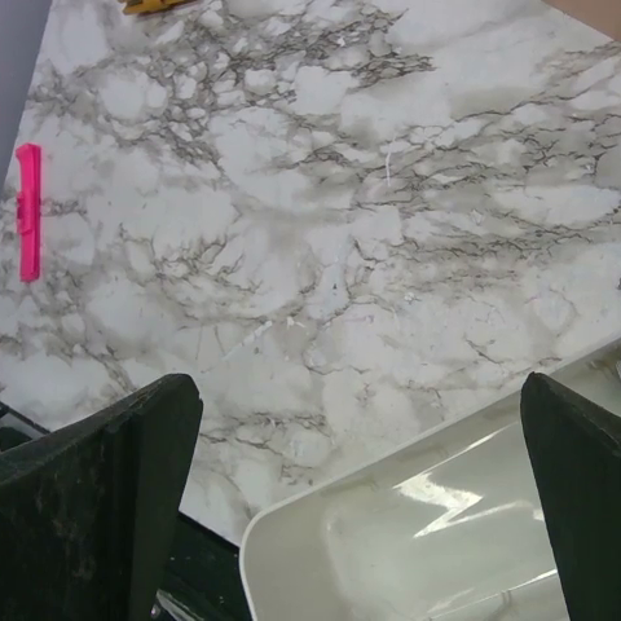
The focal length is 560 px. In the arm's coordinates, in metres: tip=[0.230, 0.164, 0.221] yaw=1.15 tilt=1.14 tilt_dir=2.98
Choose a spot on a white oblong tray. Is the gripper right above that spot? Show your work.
White oblong tray: pixel (409, 542)
Spot straight below the gripper: (547, 407)
Offset right in the picture ≈ -0.090 m
Offset up in the picture ≈ -0.081 m
Picture right, in the arm's axes = (cos(yaw), sin(yaw)) = (cos(1.15), sin(1.15)) = (0.408, 0.913)
Picture up, in the arm's axes = (-sin(yaw), cos(yaw)) = (-0.913, 0.408)
Move = offset right · picture right + offset up · picture up = -0.090 · (0.408, 0.913) + (-0.081) · (-0.913, 0.408) = (0.037, -0.115) m
Target = tip + move = (0.230, 0.164) + (0.037, -0.115) = (0.267, 0.049) m
Length of the move = √(0.037² + (-0.115)²) = 0.121 m
Lined up (within 0.02 m)? 0.121 ≥ 0.02, so no
